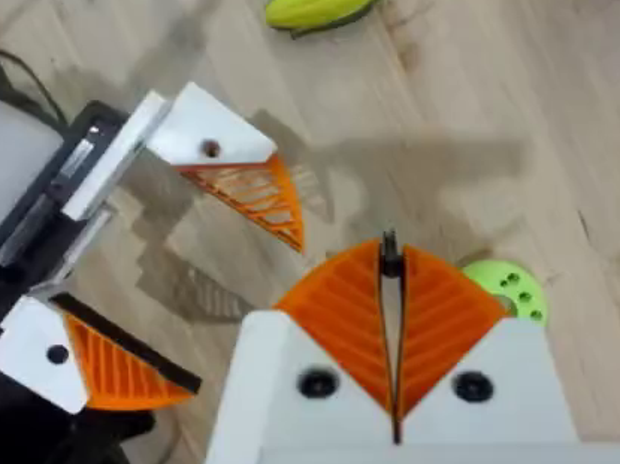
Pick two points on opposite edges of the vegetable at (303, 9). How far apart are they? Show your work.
Real span ≈ 8.0 cm
Endpoints: (265, 9), (371, 9)
Span in the image = 371 − 265 = 106 px
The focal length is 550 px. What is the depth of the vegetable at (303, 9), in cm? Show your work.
Depth = focal length × real span / span in the image = 550 × 8.0 / 106 = 41.5 cm
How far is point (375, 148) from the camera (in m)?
0.447
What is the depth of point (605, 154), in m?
0.453
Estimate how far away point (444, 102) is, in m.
0.442
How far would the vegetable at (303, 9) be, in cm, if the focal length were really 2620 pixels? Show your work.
Depth = focal length × real span / span in the image = 2620 × 8.0 / 106 = 197.7 cm
